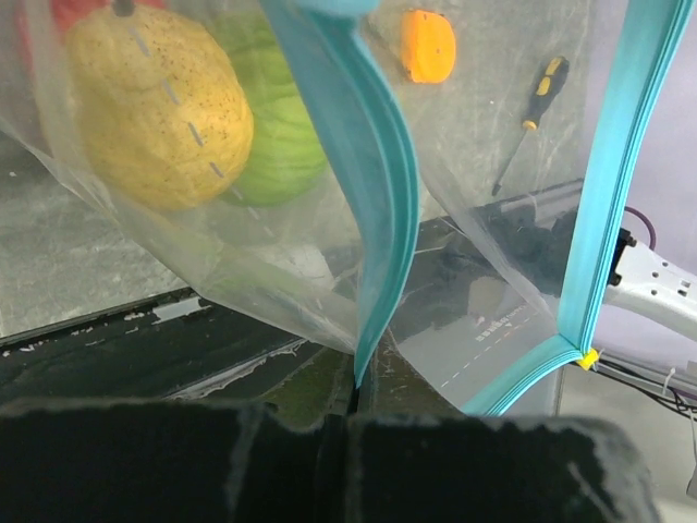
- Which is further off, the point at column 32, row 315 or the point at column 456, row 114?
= point at column 456, row 114
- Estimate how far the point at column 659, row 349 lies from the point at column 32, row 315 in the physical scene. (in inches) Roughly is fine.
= 32
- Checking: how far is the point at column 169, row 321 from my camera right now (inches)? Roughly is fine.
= 12
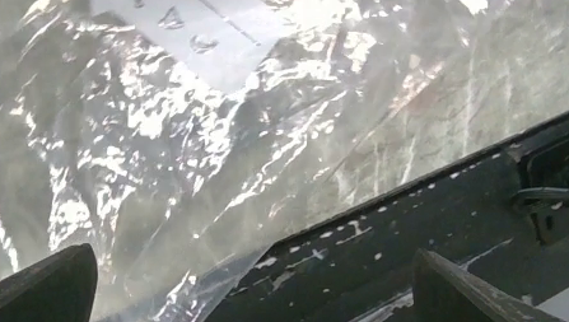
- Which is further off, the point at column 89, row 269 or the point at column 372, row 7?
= point at column 372, row 7
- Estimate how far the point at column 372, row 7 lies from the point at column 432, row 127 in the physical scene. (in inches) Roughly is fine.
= 3
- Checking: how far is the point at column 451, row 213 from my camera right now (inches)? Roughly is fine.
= 15
